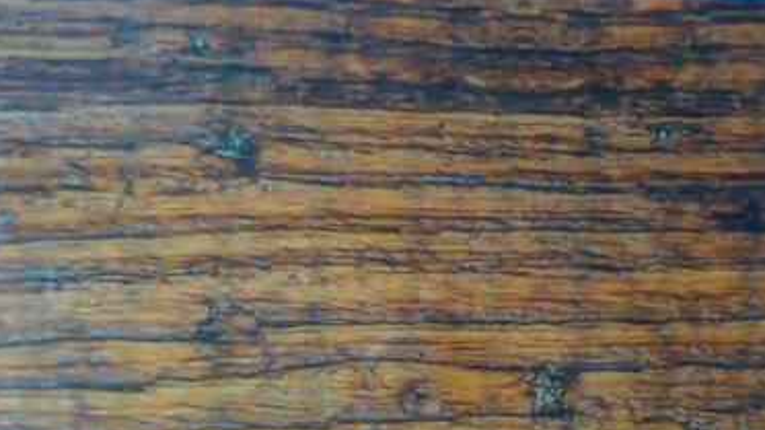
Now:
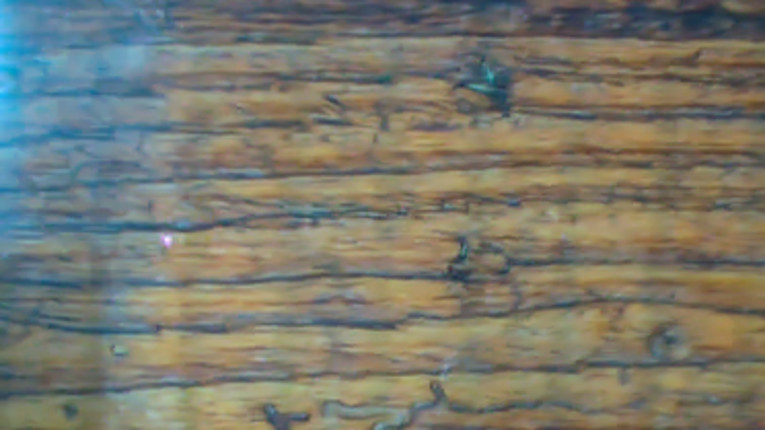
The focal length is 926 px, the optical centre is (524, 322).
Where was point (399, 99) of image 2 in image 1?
[144, 165]
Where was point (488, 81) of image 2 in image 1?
[235, 147]
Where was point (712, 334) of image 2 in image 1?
[461, 389]
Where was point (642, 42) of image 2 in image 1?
[388, 112]
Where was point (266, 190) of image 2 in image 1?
[8, 255]
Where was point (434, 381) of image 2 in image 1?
out of view
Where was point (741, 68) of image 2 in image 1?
[483, 139]
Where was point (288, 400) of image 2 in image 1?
out of view
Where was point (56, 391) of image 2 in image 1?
out of view
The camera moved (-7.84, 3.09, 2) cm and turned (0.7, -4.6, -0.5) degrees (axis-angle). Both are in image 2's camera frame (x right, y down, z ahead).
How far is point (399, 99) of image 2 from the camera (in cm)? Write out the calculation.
In image 1: (144, 165)
Lens distortion: small
With the camera's turn undone = (144, 165) rotated by (-0.7, 4.6, 0.5) degrees = (230, 178)
Disparity in x = 230 - 399 = -169 px
Pixels from centre = 230 - 524 = -294 px
Depth = (focal length * move right - pixels from centre * move ahead) / disparity = (926 * (-7.84) - (-294) * 2) / (-169) = (-7259.84 - (-588)) / (-169) = -6671.84 / (-169) = 39.5 cm
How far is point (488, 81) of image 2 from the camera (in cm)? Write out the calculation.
In image 1: (235, 147)
Lens distortion: small
With the camera's turn undone = (235, 147) rotated by (-0.7, 4.6, 0.5) degrees = (317, 160)
Disparity in x = 317 - 488 = -171 px
Pixels from centre = 317 - 524 = -207 px
Depth = (focal length * move right - pixels from centre * move ahead) / disparity = (926 * (-7.84) - (-207) * 2) / (-171) = (-7259.84 - (-414)) / (-171) = -6845.84 / (-171) = 40.0 cm
